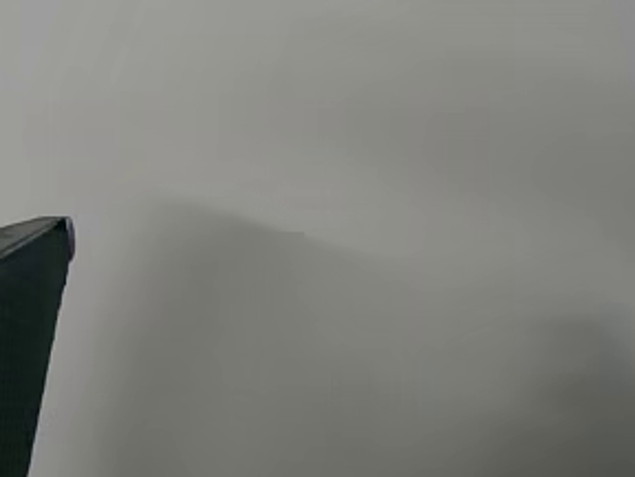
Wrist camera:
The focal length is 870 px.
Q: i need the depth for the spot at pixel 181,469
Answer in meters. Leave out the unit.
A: 0.104
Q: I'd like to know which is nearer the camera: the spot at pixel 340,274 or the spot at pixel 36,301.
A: spot at pixel 36,301
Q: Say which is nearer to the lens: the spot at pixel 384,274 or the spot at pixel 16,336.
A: spot at pixel 16,336
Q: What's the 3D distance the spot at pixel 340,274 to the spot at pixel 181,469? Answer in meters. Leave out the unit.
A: 0.035
